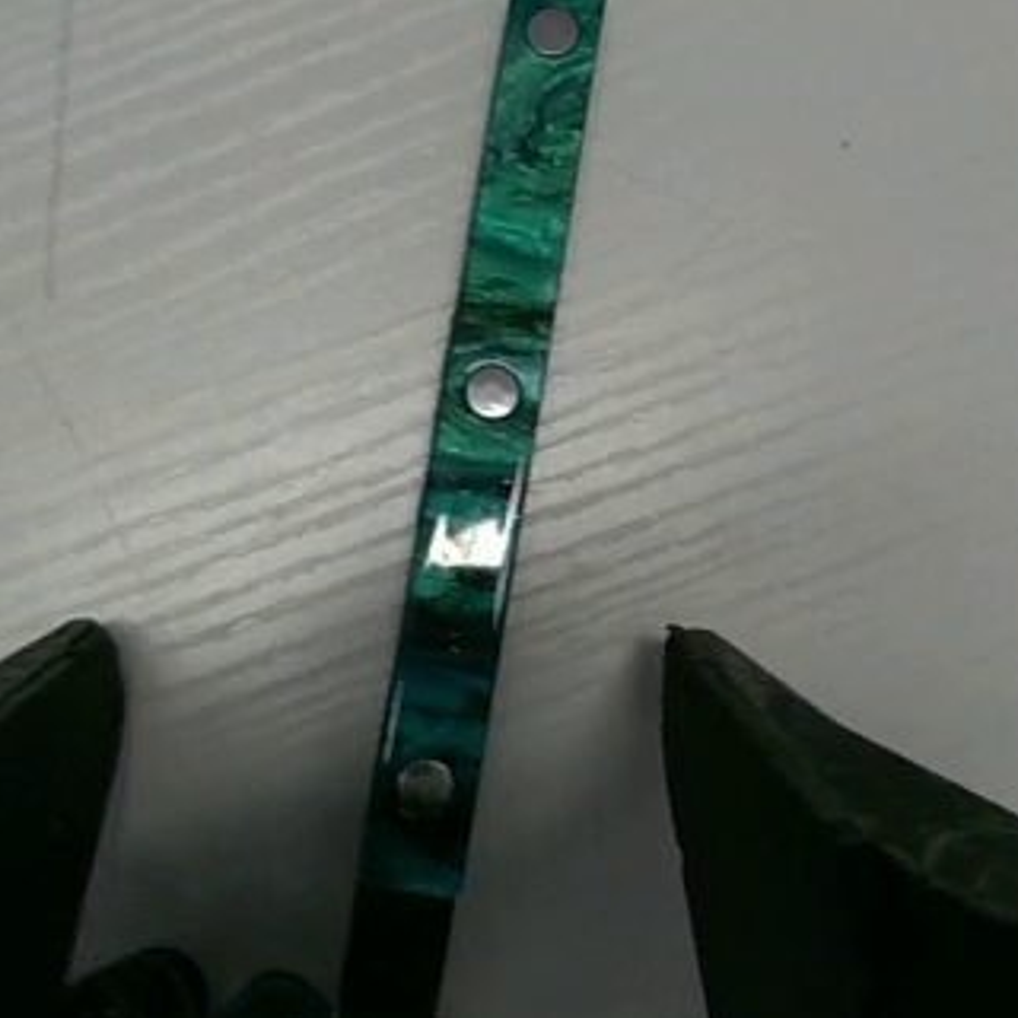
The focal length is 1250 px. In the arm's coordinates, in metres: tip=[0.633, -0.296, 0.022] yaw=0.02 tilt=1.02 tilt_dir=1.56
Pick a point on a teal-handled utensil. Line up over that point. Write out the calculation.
Teal-handled utensil: pixel (488, 424)
Where the gripper would land: (386, 655)
Offset right in the picture ≈ 0.012 m
Offset up in the picture ≈ 0.027 m
Picture right, in the arm's axes = (cos(yaw), sin(yaw)) = (cos(0.02), sin(0.02)) = (1.000, 0.020)
Picture up, in the arm's axes = (-sin(yaw), cos(yaw)) = (-0.020, 1.000)
Move = offset right × picture right + offset up × picture up = 0.012 × (1.000, 0.020) + 0.027 × (-0.020, 1.000) = (0.011, 0.027) m
Goal = tip + move = (0.633, -0.296) + (0.011, 0.027) = (0.644, -0.269) m
Length of the move = √(0.011² + 0.027²) = 0.029 m
Lined up already (within 0.02 m)? 0.029 ≥ 0.02, so no
